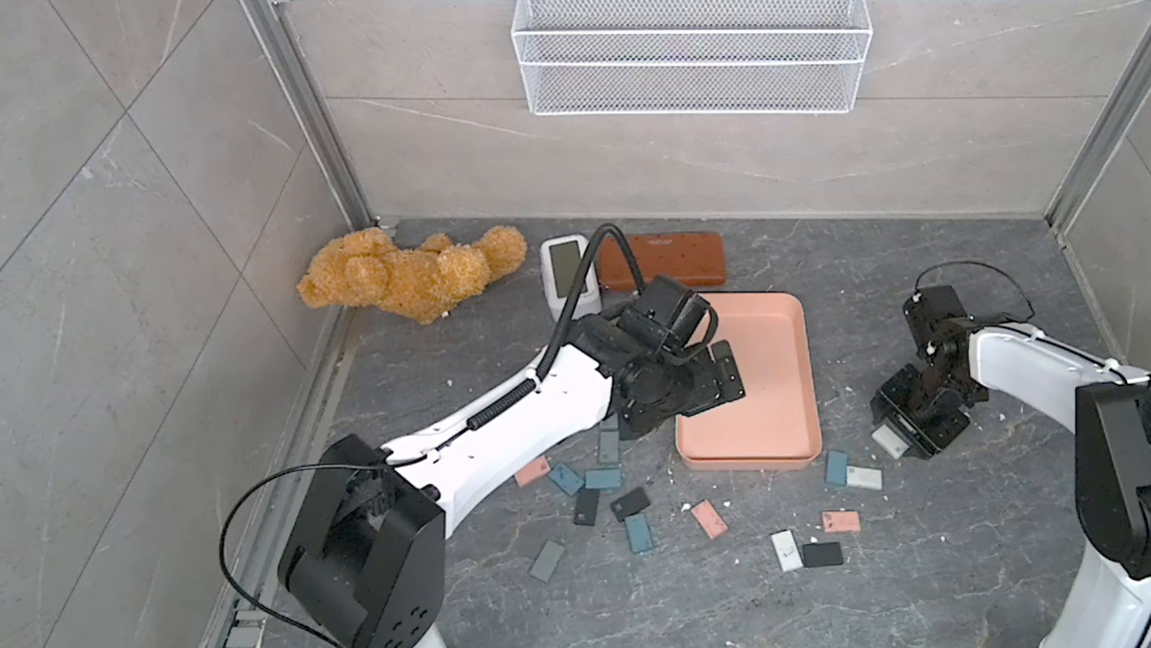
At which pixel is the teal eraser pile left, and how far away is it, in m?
(562, 477), 0.933 m
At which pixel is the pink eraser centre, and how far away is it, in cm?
(710, 520), 89.9 cm
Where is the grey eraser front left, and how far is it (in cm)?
(546, 559), 87.4 cm
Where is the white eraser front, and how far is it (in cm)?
(784, 544), 88.1 cm
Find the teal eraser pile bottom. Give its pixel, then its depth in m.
(640, 535), 0.889 m
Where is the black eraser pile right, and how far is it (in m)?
(631, 503), 0.921 m
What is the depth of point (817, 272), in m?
1.166
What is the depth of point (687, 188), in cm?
122.1
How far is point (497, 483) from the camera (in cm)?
52.8
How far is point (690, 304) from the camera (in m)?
0.689
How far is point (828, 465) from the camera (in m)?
0.947
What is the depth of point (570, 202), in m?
1.254
